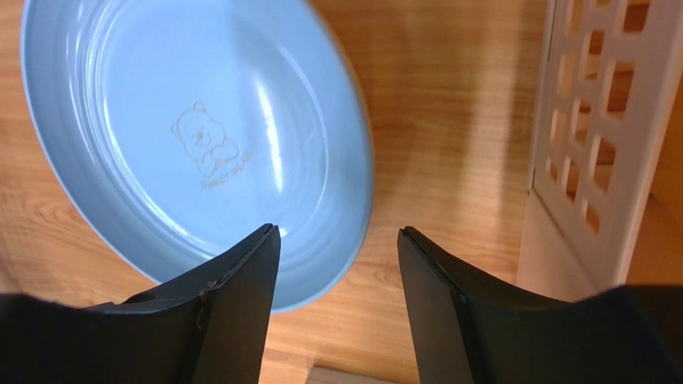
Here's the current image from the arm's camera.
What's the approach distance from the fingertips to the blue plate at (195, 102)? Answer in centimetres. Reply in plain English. Something like 7.8 centimetres.
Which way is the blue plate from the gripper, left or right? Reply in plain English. Going by the photo, left.
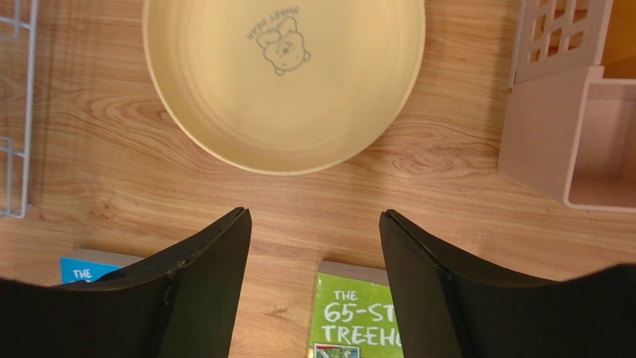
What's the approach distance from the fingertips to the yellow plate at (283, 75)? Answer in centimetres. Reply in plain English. Something like 14.8 centimetres.
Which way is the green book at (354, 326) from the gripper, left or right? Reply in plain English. Going by the photo, right.
